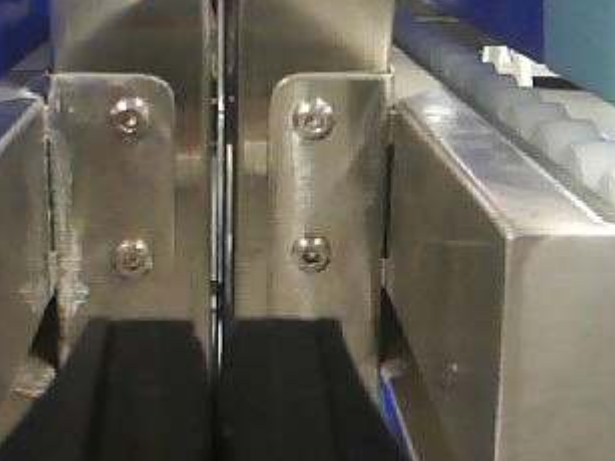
Question: Quick one: depth of the spot at <559, 205>? Reply in plain English.
Answer: As far as I can tell, the spot at <559, 205> is 222 mm from the camera.

Question: The spot at <495, 263> to the spot at <265, 17>, how far? Reply in plain English.
Answer: The actual distance between the spot at <495, 263> and the spot at <265, 17> is close to 119 mm.

Question: More than 200 mm between the camera and the spot at <265, 17>? Answer yes or no.
Answer: Yes

Question: What's the as-the-crow-flies distance from the spot at <307, 271> to the spot at <281, 149>? Reply in plain English.
Answer: The distance of the spot at <307, 271> from the spot at <281, 149> is about 42 mm.

Question: Estimate the distance between the camera and the spot at <281, 149>. Reply in plain English.
Answer: The spot at <281, 149> is at a depth of 314 mm.

Question: Give the depth of the spot at <245, 69> relative to the camera. Reply in plain English.
Answer: The estimated depth of the spot at <245, 69> from the camera is 305 mm.

